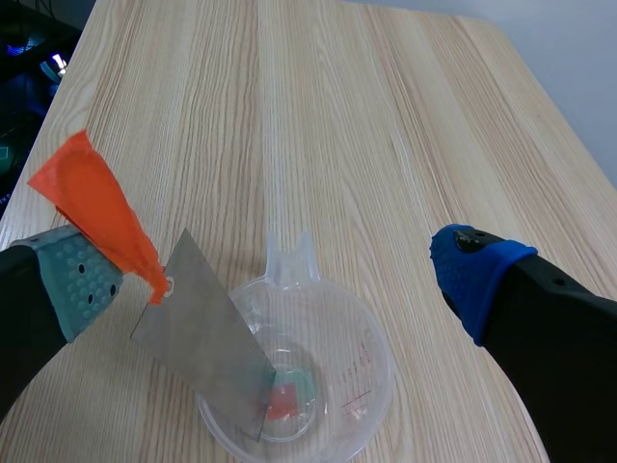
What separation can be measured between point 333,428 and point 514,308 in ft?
0.64

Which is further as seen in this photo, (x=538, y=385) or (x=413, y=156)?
(x=413, y=156)

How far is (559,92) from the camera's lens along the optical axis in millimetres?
627

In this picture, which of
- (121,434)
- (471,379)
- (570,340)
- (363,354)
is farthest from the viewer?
(471,379)

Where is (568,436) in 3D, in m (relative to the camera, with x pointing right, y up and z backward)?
(0.047, -0.038, -0.069)

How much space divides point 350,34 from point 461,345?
17.07 inches

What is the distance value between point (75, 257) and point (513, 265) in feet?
0.33

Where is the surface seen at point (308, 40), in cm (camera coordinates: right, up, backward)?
(-0.8, 24.8, -49.4)

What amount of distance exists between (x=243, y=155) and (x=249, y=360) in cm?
22.2

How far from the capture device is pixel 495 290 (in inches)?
3.44

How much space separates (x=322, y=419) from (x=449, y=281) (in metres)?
0.18

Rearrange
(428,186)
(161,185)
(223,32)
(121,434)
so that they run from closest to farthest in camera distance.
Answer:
(121,434) → (161,185) → (428,186) → (223,32)

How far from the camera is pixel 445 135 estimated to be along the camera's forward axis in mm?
428

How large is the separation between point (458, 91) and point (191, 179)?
35.7cm

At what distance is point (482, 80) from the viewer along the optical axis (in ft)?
1.66

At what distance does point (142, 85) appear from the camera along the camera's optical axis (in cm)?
39.6

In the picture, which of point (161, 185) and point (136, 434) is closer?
point (136, 434)

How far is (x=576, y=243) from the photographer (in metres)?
0.36

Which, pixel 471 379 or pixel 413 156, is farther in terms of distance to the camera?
pixel 413 156

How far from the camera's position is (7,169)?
877mm

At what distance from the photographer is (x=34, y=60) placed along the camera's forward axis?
804mm

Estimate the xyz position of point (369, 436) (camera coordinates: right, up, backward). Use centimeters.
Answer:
(2.4, -8.9, -16.0)

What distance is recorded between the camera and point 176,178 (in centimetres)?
33.5
